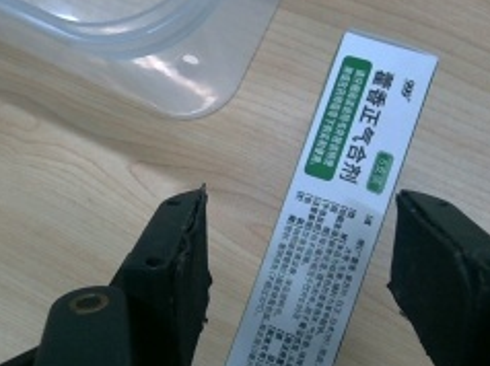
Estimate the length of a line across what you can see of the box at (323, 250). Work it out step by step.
True size ≈ 2.6 cm
Edge pixels: (275, 233), (368, 266)
Size in the image = √((368 - 275)² + (266 - 233)²) = 99 px
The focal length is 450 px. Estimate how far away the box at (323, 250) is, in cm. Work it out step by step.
Distance = focal length · true size / size in the image = 450 · 2.6 / 99 = 11.8 cm
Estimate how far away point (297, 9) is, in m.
0.23
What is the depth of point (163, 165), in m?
0.22
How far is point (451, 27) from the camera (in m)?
0.22
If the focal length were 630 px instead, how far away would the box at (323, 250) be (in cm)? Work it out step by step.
Distance = focal length · true size / size in the image = 630 · 2.6 / 99 = 16.5 cm
